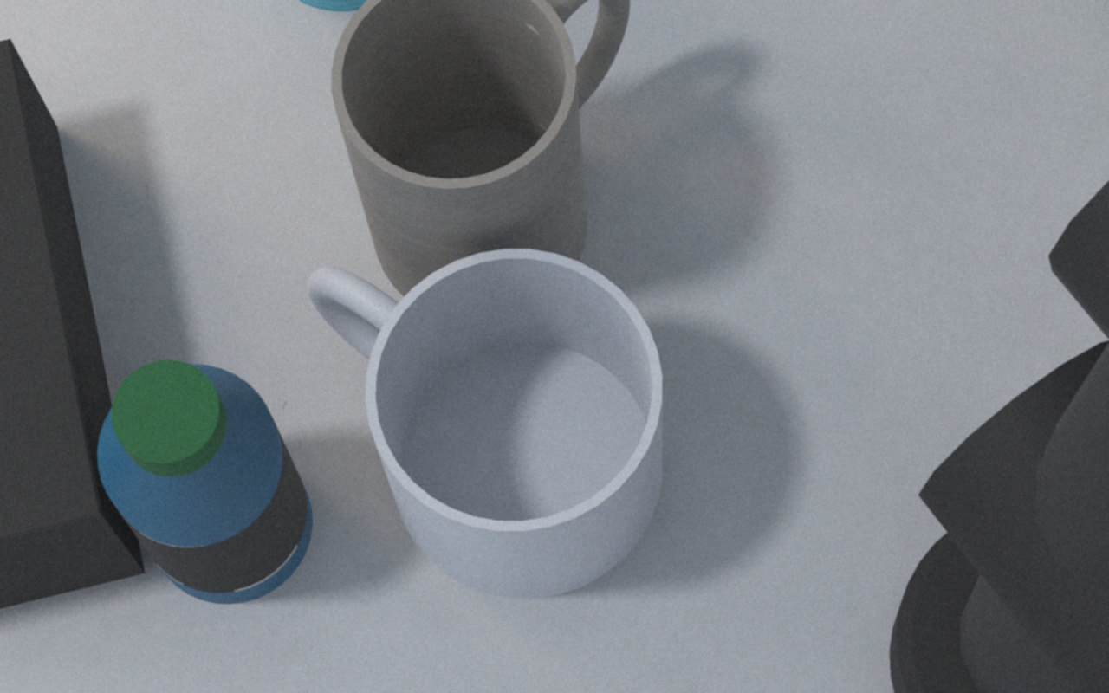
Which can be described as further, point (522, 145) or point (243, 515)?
point (522, 145)

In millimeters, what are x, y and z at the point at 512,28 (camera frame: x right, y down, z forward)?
(-13, -96, 800)

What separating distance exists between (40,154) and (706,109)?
0.718ft

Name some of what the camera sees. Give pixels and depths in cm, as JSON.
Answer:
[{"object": "mug", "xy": [509, 415], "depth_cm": 84.7}]

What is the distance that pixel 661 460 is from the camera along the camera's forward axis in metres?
0.819

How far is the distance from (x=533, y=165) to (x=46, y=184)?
0.547ft

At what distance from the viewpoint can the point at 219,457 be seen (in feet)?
2.443

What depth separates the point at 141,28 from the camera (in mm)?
902

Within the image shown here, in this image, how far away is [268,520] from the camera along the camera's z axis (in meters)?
0.780

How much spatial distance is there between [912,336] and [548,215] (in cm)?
13.4

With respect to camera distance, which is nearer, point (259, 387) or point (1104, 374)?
point (1104, 374)

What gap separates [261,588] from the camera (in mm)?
827

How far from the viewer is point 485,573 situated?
0.807 metres

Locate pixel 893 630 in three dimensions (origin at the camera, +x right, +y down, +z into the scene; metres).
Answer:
(0.103, 0.086, 0.809)

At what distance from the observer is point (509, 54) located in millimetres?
820

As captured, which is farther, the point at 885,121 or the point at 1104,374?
the point at 885,121

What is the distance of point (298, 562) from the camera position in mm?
835

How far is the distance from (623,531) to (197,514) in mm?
134
